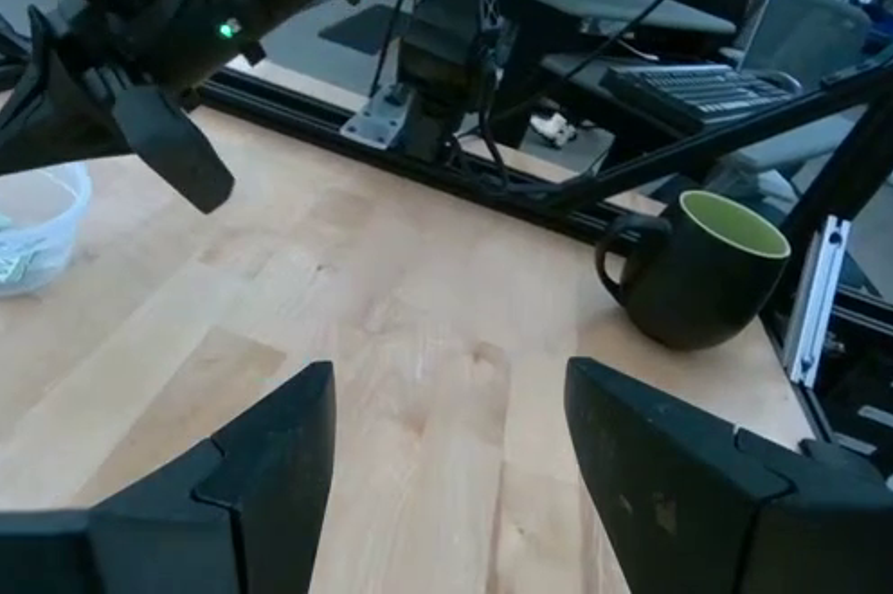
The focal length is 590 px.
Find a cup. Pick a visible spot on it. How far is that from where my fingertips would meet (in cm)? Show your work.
Where the fingertips would meet: at (447, 378), depth ≈ 11.0 cm
Cup: at (706, 261), depth ≈ 41.1 cm
Forward = object depth - fingertip depth = 41.1 - 11.0 = 30.1 cm
Right of the fingertips ≈ 21.2 cm
Down from the fingertips ≈ -2.9 cm
Straight-line distance = √(forward² + right² + down²) = √(30.1² + 21.2² + (-2.9)²) = 36.9 cm
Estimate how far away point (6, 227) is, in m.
0.358
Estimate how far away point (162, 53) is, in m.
0.263
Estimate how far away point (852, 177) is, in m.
0.483
